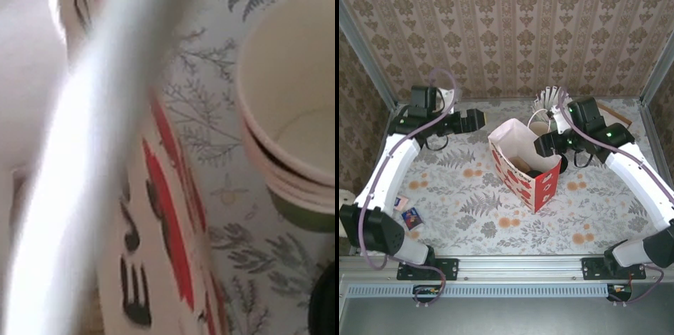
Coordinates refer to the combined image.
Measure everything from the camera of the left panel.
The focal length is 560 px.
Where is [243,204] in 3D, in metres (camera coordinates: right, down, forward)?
(0.049, 0.024, 0.368)

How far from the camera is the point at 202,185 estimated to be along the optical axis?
0.376m

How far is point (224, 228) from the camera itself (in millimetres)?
365

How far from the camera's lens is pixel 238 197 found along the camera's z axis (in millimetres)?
370

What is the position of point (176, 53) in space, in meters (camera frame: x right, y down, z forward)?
(0.006, -0.083, 0.411)

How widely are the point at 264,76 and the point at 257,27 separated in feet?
0.096

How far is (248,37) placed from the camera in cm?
22.9

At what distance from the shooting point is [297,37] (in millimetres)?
250

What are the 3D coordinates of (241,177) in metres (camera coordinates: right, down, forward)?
(0.048, 0.007, 0.374)

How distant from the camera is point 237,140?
1.256 feet

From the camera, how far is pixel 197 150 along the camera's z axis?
0.385 m

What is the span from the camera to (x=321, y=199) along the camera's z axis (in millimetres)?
237

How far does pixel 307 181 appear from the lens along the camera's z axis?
0.730ft
